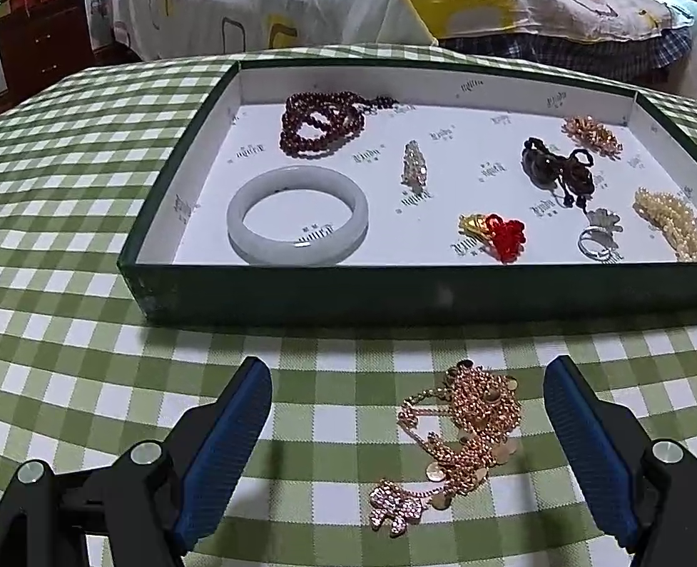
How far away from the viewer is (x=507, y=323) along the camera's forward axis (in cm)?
17.3

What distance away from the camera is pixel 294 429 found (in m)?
0.145

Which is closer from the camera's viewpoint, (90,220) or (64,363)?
(64,363)

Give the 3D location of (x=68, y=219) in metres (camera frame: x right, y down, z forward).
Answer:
(-0.167, -0.033, 0.220)

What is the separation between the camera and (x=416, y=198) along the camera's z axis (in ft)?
0.747

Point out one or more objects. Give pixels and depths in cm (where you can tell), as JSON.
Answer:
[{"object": "dark green tray", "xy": [293, 300], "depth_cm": 15.8}, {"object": "jade bangle", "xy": [299, 216]}, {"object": "dark wooden nightstand", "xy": [41, 31]}, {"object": "ring", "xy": [598, 239]}, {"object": "gold chain necklace", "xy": [459, 434]}]

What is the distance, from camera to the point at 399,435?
0.468 feet

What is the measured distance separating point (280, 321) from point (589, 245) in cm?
16.0

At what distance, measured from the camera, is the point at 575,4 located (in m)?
0.662

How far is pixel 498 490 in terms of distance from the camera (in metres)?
0.127

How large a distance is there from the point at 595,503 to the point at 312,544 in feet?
0.278

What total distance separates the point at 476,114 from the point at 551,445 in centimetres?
24.7

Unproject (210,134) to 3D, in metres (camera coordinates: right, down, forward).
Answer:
(-0.085, -0.087, 0.245)

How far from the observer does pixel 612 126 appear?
30.5cm

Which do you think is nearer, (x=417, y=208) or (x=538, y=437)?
(x=538, y=437)

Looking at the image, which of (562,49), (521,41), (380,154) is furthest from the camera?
(562,49)

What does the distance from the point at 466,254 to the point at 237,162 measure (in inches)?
5.71

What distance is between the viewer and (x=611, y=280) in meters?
0.151
